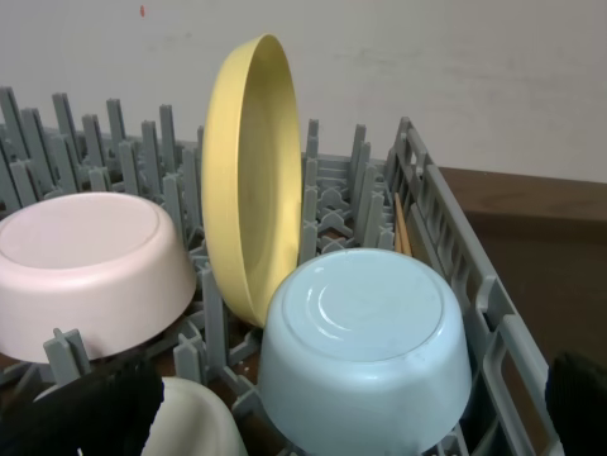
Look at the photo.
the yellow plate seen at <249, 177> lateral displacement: 6.9 centimeters left
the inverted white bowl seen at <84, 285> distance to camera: 20.8 centimeters
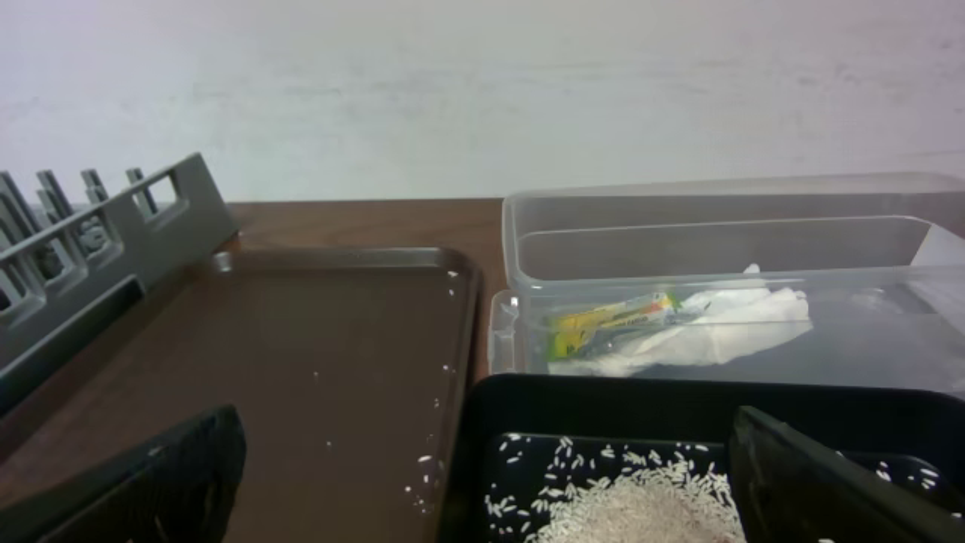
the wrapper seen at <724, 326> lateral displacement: 16.3 centimeters right
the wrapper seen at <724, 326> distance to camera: 32.5 centimeters
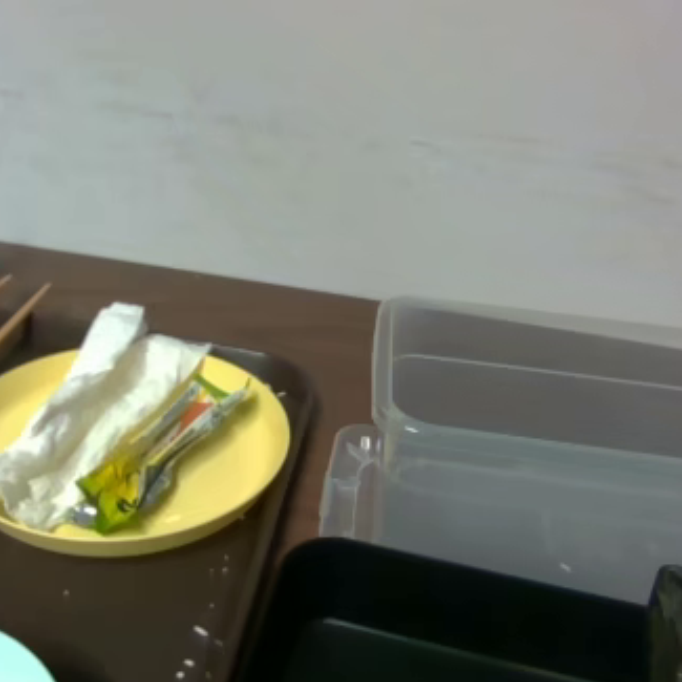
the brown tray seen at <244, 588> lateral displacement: 2.7 centimeters left
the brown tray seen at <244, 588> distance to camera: 31.0 centimeters
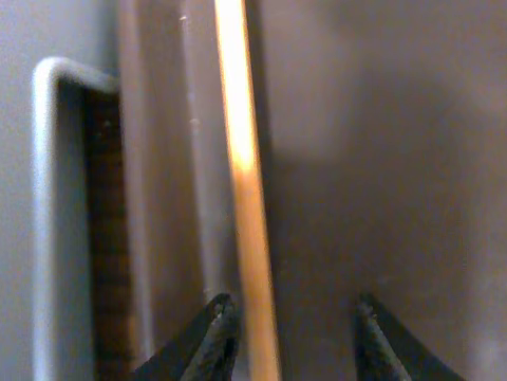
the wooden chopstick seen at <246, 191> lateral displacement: 1.1 centimeters left
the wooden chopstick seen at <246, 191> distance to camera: 9.7 centimeters
